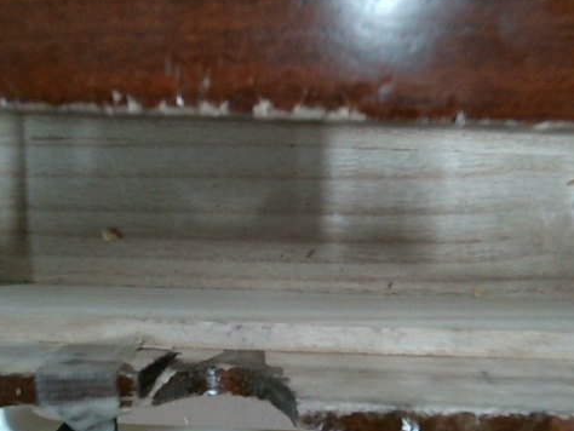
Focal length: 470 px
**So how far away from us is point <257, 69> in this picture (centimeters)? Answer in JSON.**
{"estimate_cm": 10.5}

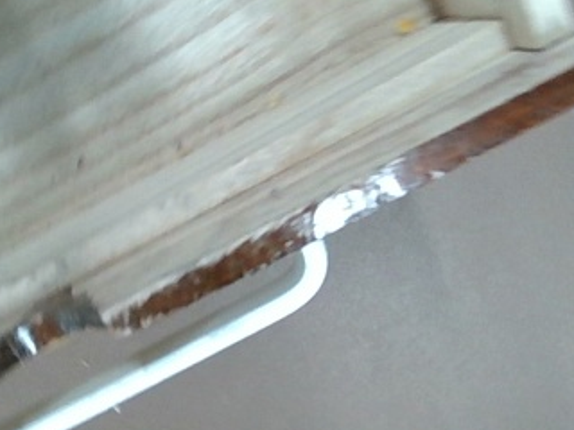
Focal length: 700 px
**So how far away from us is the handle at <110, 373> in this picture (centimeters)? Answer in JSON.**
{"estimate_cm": 21.8}

